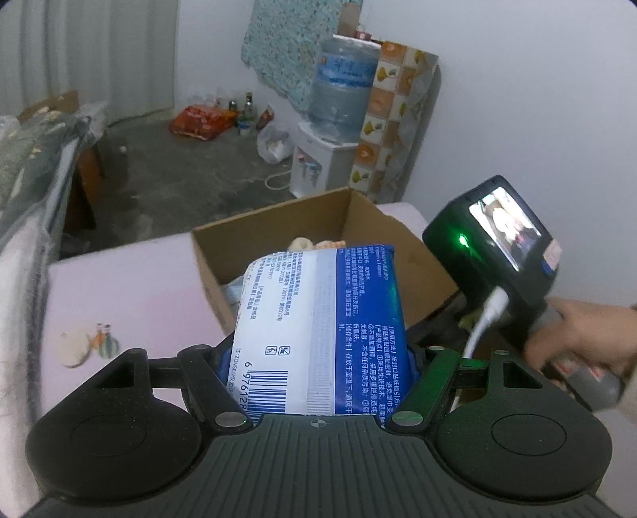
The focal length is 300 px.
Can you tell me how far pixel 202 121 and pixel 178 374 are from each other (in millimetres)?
2160

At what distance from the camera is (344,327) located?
10.9cm

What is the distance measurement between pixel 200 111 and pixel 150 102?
714 millimetres

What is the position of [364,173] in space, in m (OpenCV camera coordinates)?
(0.142, -0.343, 1.004)

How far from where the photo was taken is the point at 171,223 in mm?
1151

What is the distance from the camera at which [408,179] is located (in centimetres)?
103.3

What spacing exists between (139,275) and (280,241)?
0.205 metres

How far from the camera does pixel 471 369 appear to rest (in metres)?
0.089

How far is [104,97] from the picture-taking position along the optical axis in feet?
5.274

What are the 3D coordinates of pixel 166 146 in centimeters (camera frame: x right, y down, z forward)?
(-107.4, -83.3, 165.4)

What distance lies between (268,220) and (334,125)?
2.789ft

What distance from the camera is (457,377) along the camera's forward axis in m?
0.090

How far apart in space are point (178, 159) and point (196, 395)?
1841 mm

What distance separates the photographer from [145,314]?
1.006ft

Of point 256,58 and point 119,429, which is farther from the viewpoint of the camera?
point 256,58

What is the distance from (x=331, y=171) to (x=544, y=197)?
0.780 meters

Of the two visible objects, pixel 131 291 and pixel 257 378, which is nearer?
pixel 257 378

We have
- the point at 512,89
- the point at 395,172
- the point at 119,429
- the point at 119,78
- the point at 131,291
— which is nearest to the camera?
the point at 119,429

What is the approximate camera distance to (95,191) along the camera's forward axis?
3.913 feet

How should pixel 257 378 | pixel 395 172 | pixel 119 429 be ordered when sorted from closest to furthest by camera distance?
1. pixel 119 429
2. pixel 257 378
3. pixel 395 172

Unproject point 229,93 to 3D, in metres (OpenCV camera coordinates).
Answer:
(-0.801, -1.488, 2.056)

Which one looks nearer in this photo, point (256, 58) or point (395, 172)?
point (395, 172)

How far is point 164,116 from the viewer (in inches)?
79.96
